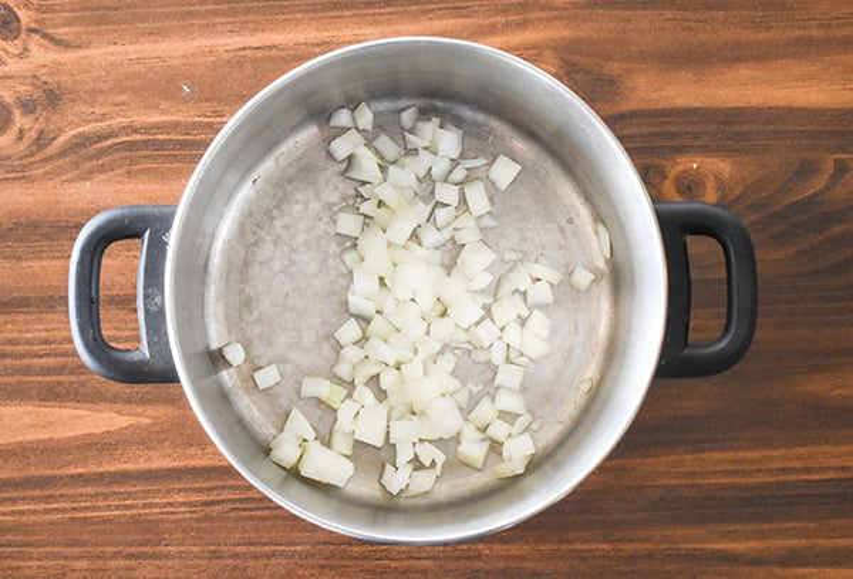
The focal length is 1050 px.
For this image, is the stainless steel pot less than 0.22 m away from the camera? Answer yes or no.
no
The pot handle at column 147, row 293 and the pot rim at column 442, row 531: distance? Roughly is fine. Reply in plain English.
From the pot handle at column 147, row 293 to the pot rim at column 442, row 531 it is 0.18 m.
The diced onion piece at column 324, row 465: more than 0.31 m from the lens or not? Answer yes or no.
yes
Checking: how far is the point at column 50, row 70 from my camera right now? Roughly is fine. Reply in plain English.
From the lens, the point at column 50, row 70 is about 0.54 m away.
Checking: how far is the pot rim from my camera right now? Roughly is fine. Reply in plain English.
Seen from the camera, the pot rim lies at a depth of 0.49 m.
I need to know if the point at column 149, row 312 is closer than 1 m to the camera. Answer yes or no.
yes
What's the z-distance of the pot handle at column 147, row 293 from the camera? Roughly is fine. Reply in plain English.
The pot handle at column 147, row 293 appears at a camera distance of 0.49 m.
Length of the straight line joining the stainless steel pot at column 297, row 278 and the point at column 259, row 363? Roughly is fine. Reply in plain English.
The estimated distance from the point at column 259, row 363 to the stainless steel pot at column 297, row 278 is 0.05 m.
